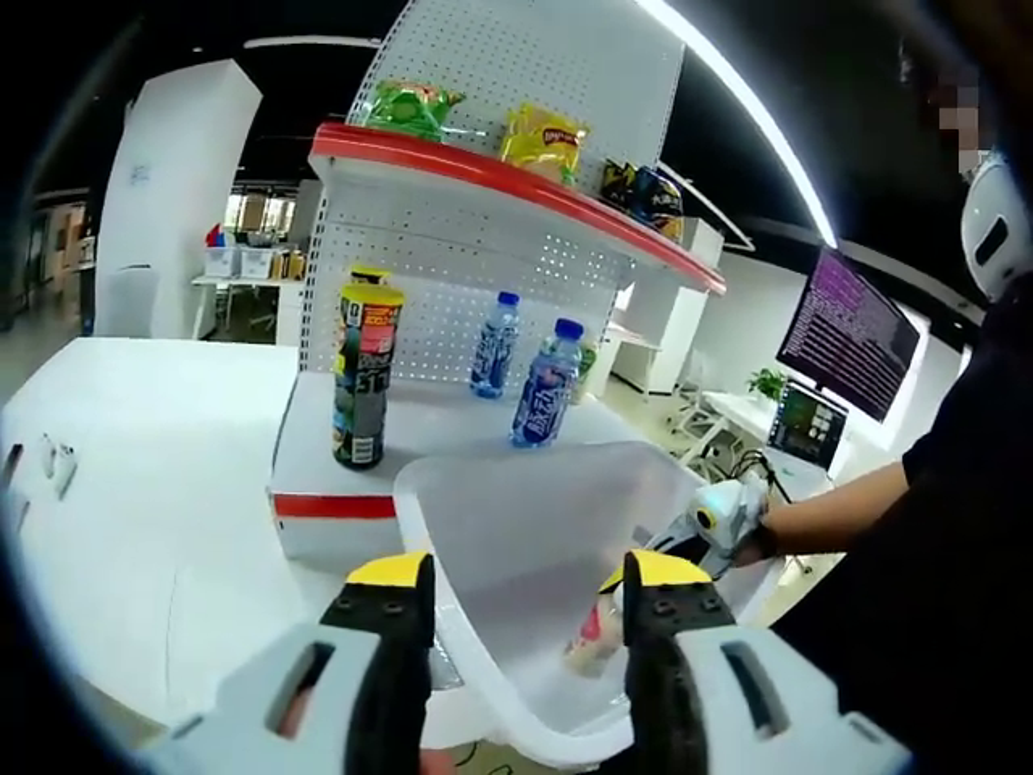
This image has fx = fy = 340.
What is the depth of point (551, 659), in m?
0.349
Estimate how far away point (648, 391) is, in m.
4.453
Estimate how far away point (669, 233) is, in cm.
55.1
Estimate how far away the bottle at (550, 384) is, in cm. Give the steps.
True size: about 6.4 cm
Opposite edges: (528, 377), (571, 392)
Size in the image = sqrt((571 - 528)^2 + (392 - 377)^2) = 46 px
Depth = focal length * true size / size in the image = 340 * 6.4 / 46 = 47.3 cm
